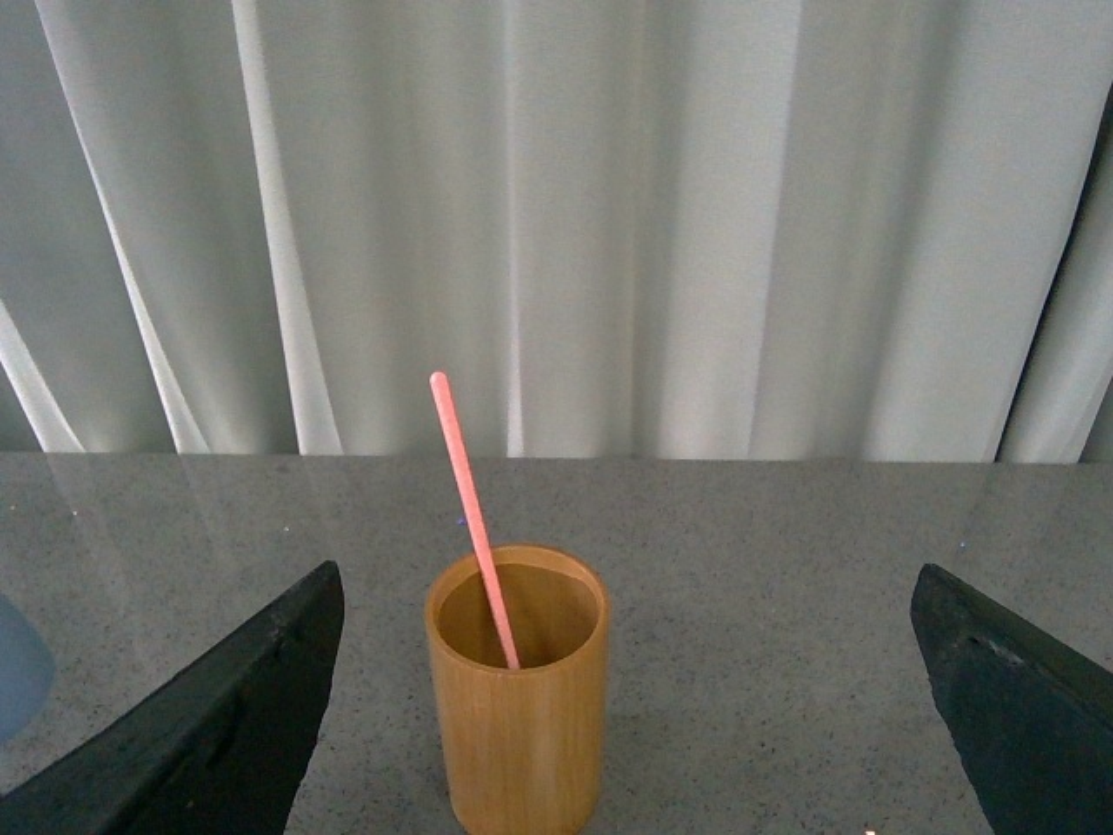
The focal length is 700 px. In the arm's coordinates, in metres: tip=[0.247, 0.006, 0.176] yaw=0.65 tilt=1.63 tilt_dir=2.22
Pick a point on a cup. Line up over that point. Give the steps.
Cup: pixel (519, 729)
Where the gripper would land: below the picture
Offset right in the picture ≈ -0.029 m
Offset up in the picture ≈ 0.122 m
Picture right, in the arm's axes = (cos(yaw), sin(yaw)) = (cos(0.65), sin(0.65)) = (0.796, 0.605)
Picture up, in the arm's axes = (-sin(yaw), cos(yaw)) = (-0.605, 0.796)
Move = offset right × picture right + offset up × picture up = -0.029 × (0.796, 0.605) + 0.122 × (-0.605, 0.796) = (-0.097, 0.080) m
New position = tip + move = (0.247, 0.006) + (-0.097, 0.080) = (0.150, 0.086) m
Length of the move = √((-0.097)² + 0.080²) = 0.126 m
Lined up before the move (within 0.02 m)? 0.126 ≥ 0.02, so no
